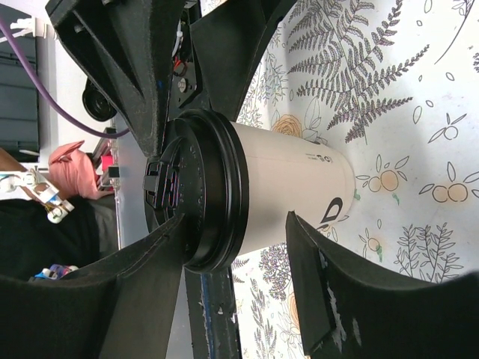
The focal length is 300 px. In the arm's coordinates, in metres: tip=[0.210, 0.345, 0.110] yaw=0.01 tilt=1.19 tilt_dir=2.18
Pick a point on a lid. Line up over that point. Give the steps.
Lid: pixel (198, 181)
Where the gripper would land: (323, 213)
Offset right in the picture: about 0.004 m
Offset up in the picture: about 0.019 m
Picture right, in the arm's axes = (cos(yaw), sin(yaw)) = (cos(0.01), sin(0.01)) = (1.000, 0.010)
Picture up, in the arm's axes = (-sin(yaw), cos(yaw)) = (-0.010, 1.000)
Move = offset right * picture right + offset up * picture up = 0.004 * (1.000, 0.010) + 0.019 * (-0.010, 1.000) = (0.004, 0.019) m
New position = tip + move = (0.210, 0.345) + (0.004, 0.019) = (0.214, 0.364) m
Length of the move = sqrt(0.004^2 + 0.019^2) = 0.019 m
Lined up before moving (within 0.02 m)? 0.019 < 0.02, so yes
